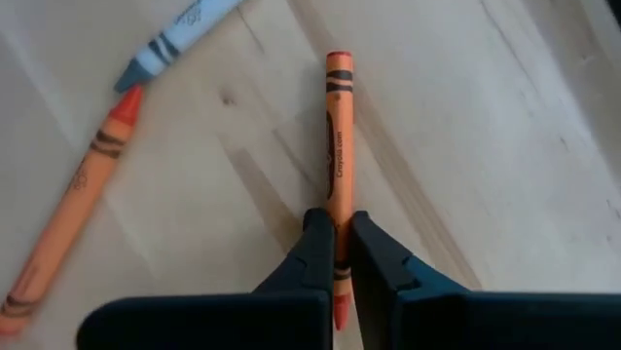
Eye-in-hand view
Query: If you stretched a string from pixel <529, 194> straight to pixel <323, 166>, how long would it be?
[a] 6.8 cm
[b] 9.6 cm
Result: a
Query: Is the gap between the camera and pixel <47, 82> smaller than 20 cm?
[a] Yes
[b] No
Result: a
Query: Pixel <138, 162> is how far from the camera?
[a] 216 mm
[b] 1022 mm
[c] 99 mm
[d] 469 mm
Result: c
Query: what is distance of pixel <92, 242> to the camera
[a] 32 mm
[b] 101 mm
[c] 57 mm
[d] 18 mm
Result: b
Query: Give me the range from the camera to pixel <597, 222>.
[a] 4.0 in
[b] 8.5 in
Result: a
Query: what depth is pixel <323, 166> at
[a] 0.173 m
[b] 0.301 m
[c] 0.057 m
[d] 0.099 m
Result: d
